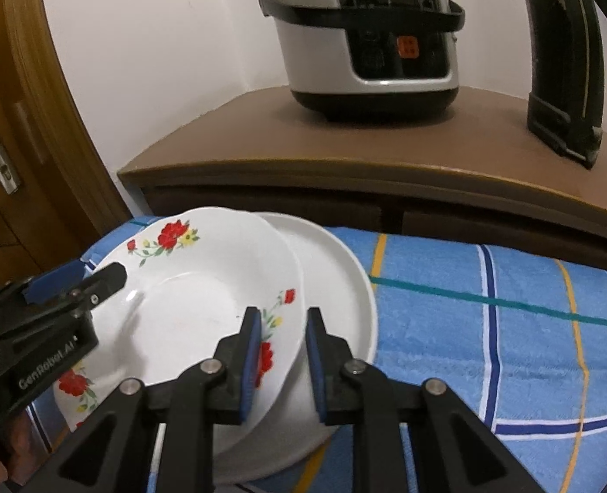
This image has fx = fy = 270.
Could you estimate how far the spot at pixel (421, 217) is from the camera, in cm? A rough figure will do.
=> Approx. 21 cm
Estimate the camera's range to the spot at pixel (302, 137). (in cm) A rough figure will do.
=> Approx. 25 cm
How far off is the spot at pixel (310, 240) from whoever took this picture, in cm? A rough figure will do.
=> Approx. 20 cm
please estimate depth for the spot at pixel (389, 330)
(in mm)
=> Approx. 139 mm
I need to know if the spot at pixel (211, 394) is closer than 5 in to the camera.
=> Yep
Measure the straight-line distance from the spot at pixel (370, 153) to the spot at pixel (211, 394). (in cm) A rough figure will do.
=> Approx. 20 cm
